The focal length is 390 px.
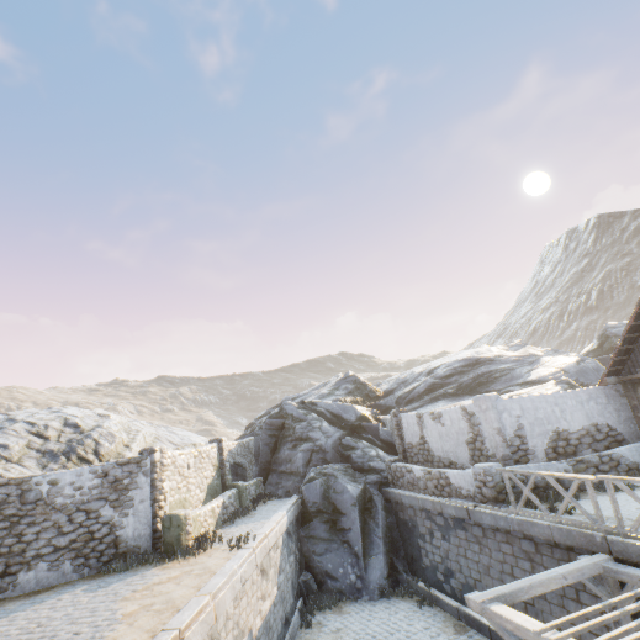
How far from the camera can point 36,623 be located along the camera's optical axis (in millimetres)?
8531

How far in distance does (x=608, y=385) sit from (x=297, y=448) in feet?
44.7

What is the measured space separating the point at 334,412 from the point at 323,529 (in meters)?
6.45

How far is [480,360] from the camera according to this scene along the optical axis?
30.0 metres

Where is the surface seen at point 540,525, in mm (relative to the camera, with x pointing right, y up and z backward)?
(5441, -5122, -10539)

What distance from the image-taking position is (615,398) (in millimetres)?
14557

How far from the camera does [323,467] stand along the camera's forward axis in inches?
747

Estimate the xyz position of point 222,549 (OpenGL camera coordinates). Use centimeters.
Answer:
(-300, -694, -1224)

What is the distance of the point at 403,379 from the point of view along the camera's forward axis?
108 feet

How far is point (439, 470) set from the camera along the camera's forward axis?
15056 mm

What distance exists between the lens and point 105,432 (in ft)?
67.9

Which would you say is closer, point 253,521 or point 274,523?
point 274,523

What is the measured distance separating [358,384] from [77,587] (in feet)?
72.5

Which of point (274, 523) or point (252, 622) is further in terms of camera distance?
point (274, 523)

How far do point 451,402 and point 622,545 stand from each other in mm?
17378

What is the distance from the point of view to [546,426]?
13919 mm

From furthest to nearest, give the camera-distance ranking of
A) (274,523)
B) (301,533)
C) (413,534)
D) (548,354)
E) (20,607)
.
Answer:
(548,354), (301,533), (413,534), (274,523), (20,607)

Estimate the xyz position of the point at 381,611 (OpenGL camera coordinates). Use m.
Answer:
(2.07, -10.14, -14.61)

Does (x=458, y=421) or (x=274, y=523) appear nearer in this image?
(x=274, y=523)

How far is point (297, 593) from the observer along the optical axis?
15507 millimetres

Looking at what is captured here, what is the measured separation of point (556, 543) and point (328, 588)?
9.50 m

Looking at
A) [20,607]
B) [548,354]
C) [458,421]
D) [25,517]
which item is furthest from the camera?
[548,354]

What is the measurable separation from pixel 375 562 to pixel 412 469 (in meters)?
3.81
